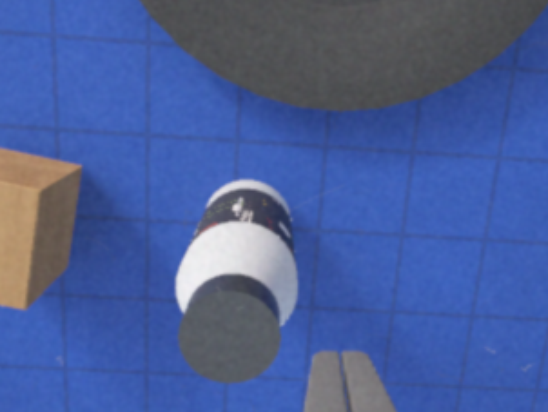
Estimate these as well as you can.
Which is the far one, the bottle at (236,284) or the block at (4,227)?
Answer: block
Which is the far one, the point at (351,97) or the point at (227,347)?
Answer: point at (351,97)
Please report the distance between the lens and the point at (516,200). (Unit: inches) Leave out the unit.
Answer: 10.2
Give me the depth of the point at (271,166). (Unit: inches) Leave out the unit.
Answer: 10.0
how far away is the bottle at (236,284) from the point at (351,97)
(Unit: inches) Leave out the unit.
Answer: 4.3
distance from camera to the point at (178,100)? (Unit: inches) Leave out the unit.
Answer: 9.6
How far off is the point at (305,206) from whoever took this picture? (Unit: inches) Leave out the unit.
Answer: 10.2
